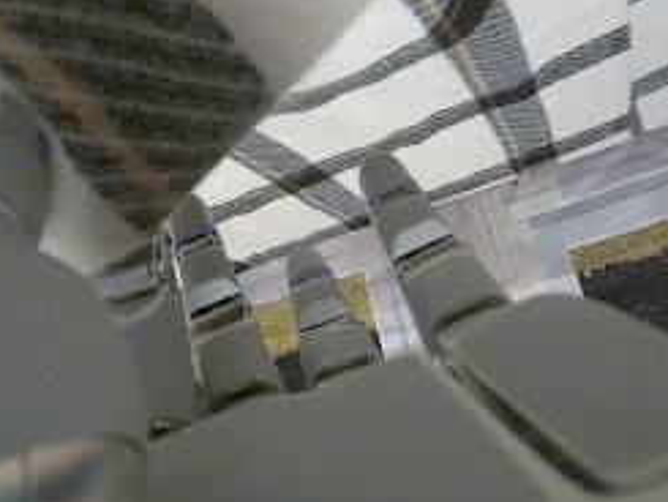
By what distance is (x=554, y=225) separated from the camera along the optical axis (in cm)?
66.7

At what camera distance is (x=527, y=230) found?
673mm

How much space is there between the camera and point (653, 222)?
0.643 metres

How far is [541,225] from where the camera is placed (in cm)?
67.2
